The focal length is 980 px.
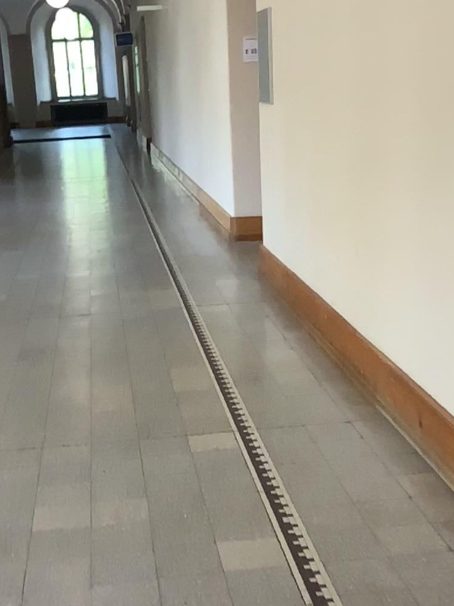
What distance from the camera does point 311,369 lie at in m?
4.87

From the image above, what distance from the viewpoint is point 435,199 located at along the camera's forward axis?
3584 mm

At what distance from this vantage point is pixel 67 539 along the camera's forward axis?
3115 millimetres

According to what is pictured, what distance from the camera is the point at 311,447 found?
12.7ft

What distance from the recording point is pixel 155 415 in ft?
14.0

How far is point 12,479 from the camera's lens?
361 centimetres

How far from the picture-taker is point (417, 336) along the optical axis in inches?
154

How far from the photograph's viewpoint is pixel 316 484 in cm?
352

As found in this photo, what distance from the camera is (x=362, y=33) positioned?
4386 millimetres
